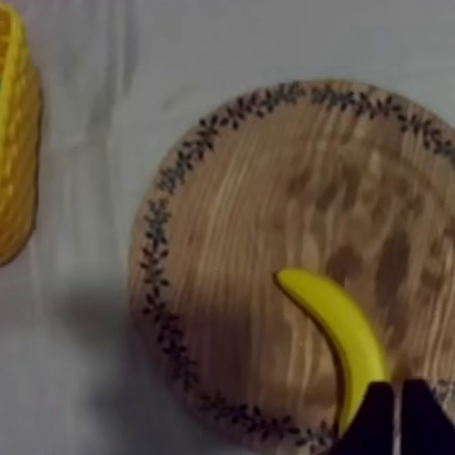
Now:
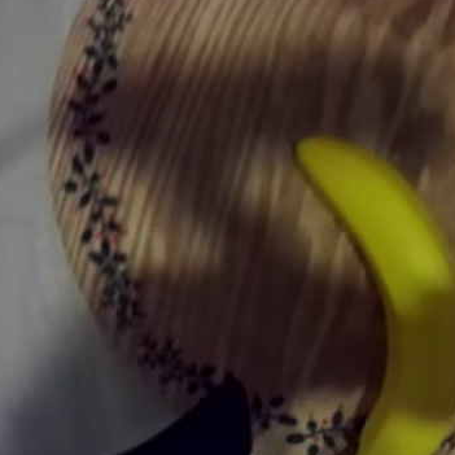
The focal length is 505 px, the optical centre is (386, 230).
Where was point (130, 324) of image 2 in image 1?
[191, 387]
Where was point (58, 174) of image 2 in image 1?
[138, 304]
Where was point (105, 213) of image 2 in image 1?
[170, 324]
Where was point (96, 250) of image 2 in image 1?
[167, 346]
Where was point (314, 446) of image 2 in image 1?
[312, 445]
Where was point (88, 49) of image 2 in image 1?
[149, 232]
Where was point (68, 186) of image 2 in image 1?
[145, 311]
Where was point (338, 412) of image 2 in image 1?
[323, 421]
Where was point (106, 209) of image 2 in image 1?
[171, 322]
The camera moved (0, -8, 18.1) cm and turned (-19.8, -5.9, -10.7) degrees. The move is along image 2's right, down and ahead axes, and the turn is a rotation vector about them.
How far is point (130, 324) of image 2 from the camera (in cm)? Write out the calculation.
Same point in image 1: (191, 387)
Lens distortion: too large to triangulate
Depth: about 21.7 cm
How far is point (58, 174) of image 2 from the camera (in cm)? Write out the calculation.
Same point in image 1: (138, 304)
Lens distortion: too large to triangulate
Depth: about 20.5 cm
